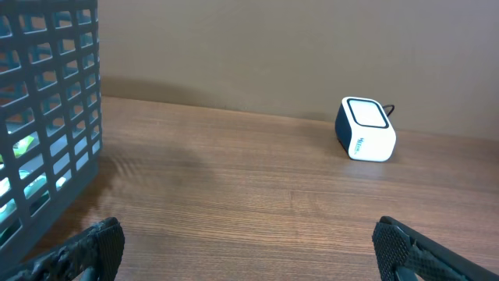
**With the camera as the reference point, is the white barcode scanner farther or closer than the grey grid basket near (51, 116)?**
farther

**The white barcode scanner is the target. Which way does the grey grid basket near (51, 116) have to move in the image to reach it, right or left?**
right

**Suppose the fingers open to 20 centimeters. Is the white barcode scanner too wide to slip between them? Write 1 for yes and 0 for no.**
0

